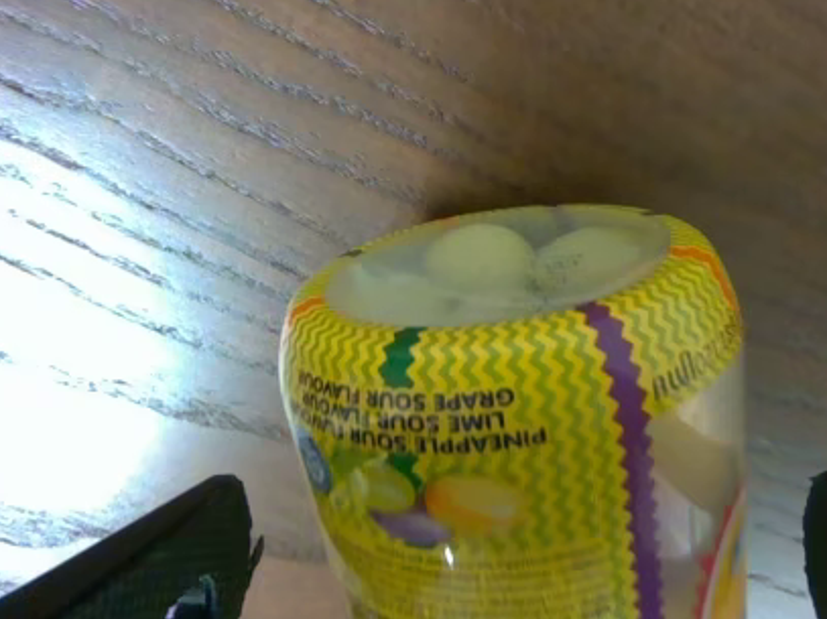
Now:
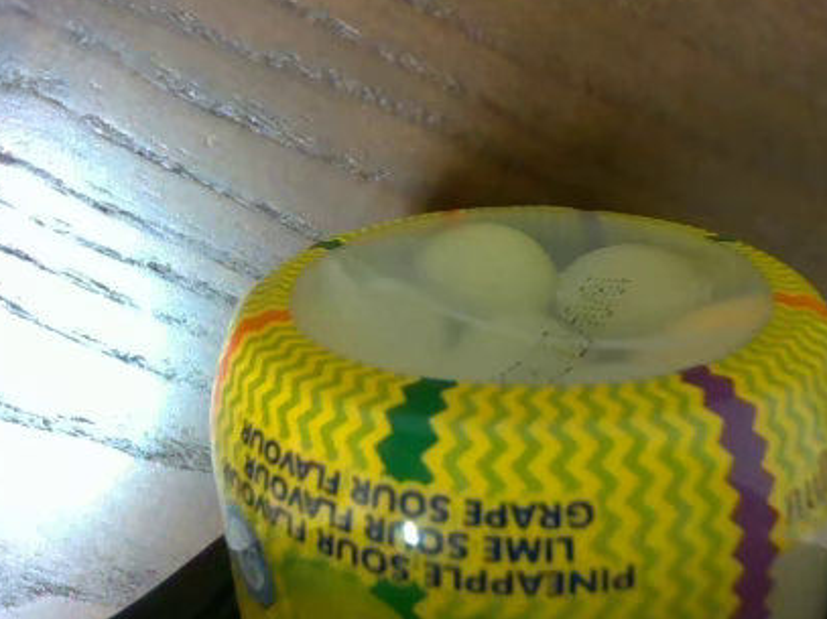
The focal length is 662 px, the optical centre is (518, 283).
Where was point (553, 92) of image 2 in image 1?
[512, 116]
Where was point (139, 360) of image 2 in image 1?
[172, 331]
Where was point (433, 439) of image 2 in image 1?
[412, 360]
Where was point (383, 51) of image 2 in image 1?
[377, 83]
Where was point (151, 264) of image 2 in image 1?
[185, 252]
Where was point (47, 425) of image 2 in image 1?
[93, 387]
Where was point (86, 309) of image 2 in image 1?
[130, 289]
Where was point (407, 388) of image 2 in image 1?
[397, 333]
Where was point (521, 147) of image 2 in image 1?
[487, 159]
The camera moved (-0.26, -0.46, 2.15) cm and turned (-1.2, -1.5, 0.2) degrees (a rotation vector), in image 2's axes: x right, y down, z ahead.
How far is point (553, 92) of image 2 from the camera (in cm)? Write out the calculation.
Same point in image 1: (512, 116)
Lens distortion: small
With the camera's turn undone = (512, 116) rotated by (1.2, 1.5, -0.2) degrees = (529, 101)
Shift in x = 529 - 553 = -24 px
Pixels from centre = 529 - 518 = 11 px
Depth = (focal length * move right - pixels from centre * move ahead) / shift = (662 * (-0.26) - 11 * 2.15) / (-24) = (-172.12 - 23.65) / (-24) = -195.77 / (-24) = 8.2 cm
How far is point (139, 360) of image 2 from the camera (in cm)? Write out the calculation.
Same point in image 1: (172, 331)
Lens distortion: small
With the camera's turn undone = (172, 331) rotated by (1.2, 1.5, -0.2) degrees = (194, 318)
Shift in x = 194 - 139 = 55 px
Pixels from centre = 194 - 518 = -324 px
Depth = (focal length * move right - pixels from centre * move ahead) / shift = (662 * (-0.26) - (-324) * 2.15) / 55 = (-172.12 - (-696.6)) / 55 = 524.48 / 55 = 9.5 cm
